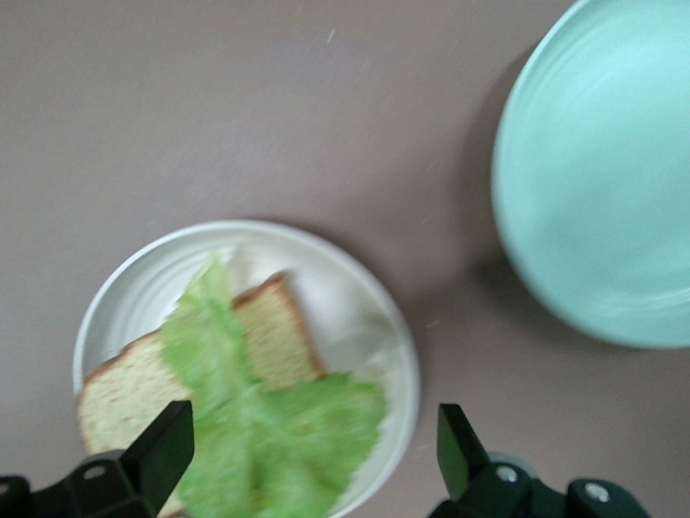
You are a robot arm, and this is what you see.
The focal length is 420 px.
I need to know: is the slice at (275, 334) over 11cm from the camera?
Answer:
Yep
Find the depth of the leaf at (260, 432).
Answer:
23.4cm
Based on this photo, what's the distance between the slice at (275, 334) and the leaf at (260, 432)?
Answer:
5.5cm
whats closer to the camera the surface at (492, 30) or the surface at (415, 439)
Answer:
The surface at (492, 30)
